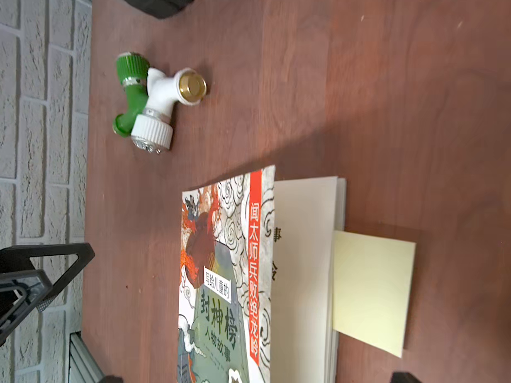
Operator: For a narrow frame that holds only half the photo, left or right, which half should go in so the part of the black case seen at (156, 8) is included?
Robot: left
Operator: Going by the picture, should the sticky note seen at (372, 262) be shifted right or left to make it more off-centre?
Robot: right
